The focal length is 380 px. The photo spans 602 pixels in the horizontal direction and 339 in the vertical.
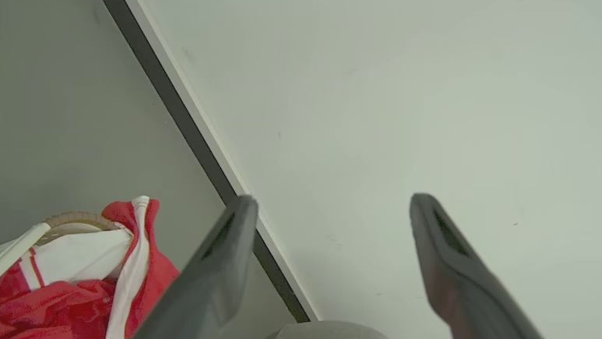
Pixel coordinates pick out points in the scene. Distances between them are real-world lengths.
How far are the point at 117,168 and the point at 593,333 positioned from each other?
3.687 feet

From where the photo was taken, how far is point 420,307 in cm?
93.8

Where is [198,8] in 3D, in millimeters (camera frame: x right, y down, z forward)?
(-176, -277, 668)

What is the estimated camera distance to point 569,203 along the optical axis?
710mm

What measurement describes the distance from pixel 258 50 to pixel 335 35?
0.461 feet

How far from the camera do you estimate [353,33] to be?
0.636m

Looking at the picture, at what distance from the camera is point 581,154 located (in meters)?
0.658

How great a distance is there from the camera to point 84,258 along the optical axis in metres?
0.401

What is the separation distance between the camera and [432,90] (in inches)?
25.84

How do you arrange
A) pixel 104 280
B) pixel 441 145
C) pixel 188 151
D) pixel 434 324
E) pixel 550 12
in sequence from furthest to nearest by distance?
pixel 434 324
pixel 188 151
pixel 441 145
pixel 550 12
pixel 104 280

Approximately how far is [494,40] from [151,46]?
59.3cm

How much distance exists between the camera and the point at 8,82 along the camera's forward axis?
0.509 metres

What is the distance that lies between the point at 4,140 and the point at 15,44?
141 mm

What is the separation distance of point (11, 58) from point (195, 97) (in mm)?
299

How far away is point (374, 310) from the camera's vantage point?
0.974 meters

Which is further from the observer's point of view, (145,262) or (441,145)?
(441,145)

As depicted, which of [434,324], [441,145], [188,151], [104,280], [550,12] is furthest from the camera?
[434,324]

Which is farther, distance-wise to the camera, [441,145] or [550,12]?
[441,145]

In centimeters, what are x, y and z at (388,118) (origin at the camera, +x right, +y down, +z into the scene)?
(16.3, -9.5, 70.0)

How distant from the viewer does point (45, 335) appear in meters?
0.363

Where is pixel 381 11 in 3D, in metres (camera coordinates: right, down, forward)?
(0.130, -0.256, 0.609)

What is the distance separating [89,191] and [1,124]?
142 millimetres

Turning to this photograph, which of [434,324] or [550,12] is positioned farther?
[434,324]
